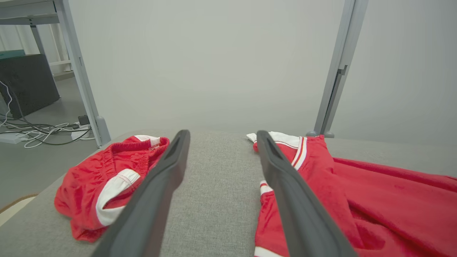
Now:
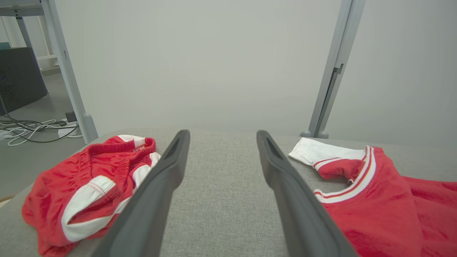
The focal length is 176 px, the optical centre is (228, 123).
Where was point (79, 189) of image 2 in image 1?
[109, 180]
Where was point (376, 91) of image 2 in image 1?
[380, 91]
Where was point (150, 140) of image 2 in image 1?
[165, 140]
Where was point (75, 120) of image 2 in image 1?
[87, 123]
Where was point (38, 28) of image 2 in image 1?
[50, 35]
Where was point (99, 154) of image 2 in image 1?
[119, 152]
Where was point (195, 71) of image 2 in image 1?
[202, 75]
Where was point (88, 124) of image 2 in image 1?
[100, 127]
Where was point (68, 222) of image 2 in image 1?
[103, 208]
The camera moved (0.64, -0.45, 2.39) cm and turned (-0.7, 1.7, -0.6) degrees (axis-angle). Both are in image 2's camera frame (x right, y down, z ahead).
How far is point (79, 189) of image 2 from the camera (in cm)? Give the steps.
Match in image 1: (109, 180)
Lens distortion: too large to triangulate
Depth: about 16.3 cm
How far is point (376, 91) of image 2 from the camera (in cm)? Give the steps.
Match in image 1: (380, 91)
Lens distortion: small
Without the rotation = (380, 91) rotated by (0.7, -1.7, 0.6) degrees = (372, 91)
Shift in x = 372 - 376 = -4 px, too small to triangulate
Depth: about 61.3 cm
